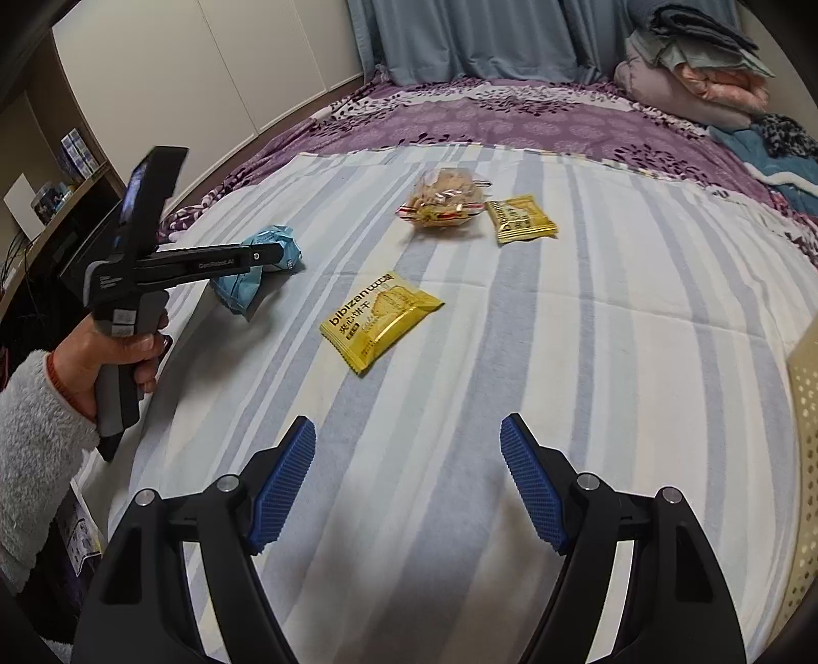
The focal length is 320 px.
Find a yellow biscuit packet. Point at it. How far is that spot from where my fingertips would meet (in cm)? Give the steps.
Where the fingertips would meet: pixel (411, 423), depth ≈ 12.9 cm
Yellow biscuit packet: pixel (379, 319), depth ≈ 21.5 cm
Ahead = object depth − fingertip depth = 21.5 − 12.9 = 8.6 cm
Right of the fingertips ≈ -2.1 cm
Down from the fingertips ≈ -4.8 cm
Distance = √(ahead² + right² + down²) = √(8.6² + (-2.1)² + (-4.8)²) = 10.1 cm
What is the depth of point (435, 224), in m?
0.271
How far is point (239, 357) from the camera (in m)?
0.243
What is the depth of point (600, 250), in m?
0.223
